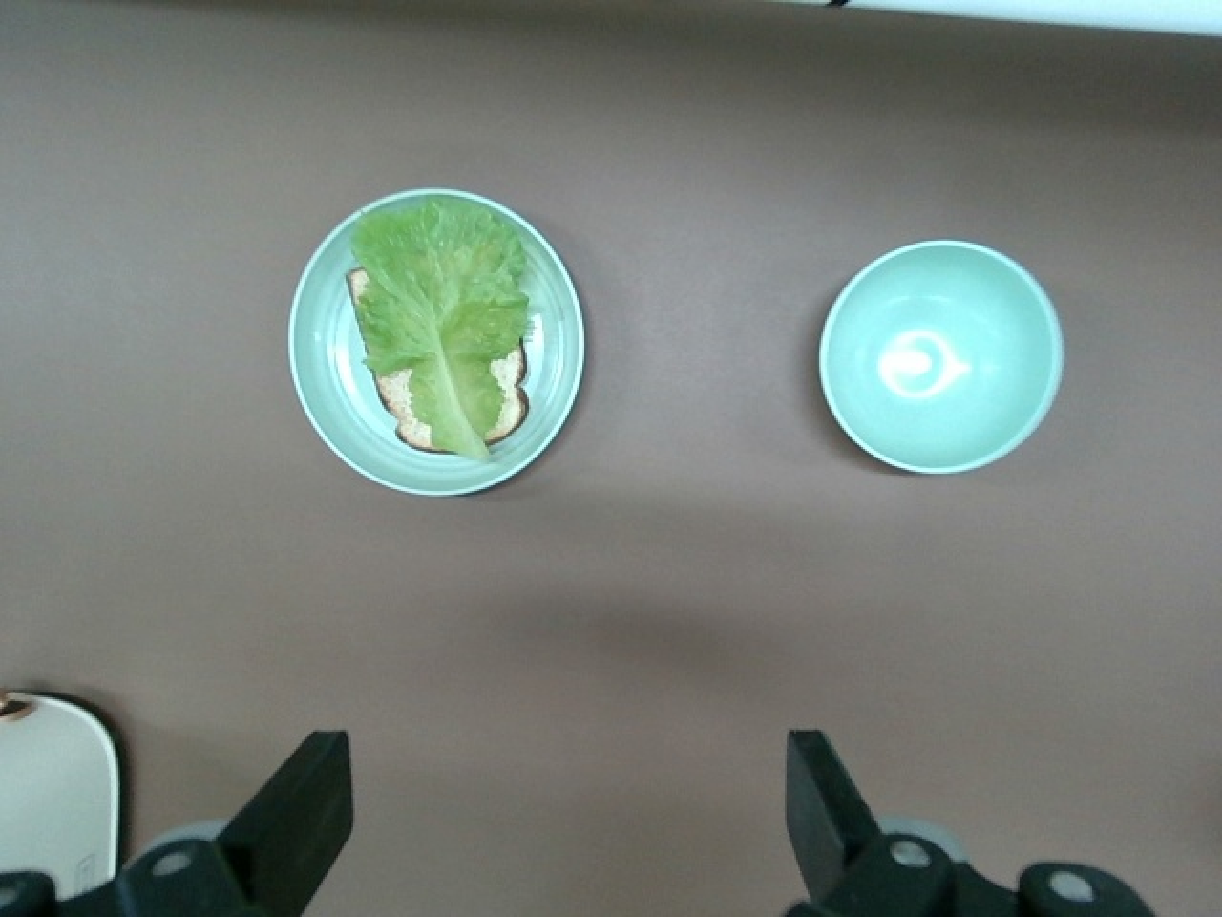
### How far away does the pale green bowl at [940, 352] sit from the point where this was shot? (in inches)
about 18.4in

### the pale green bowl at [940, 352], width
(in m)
about 0.136m

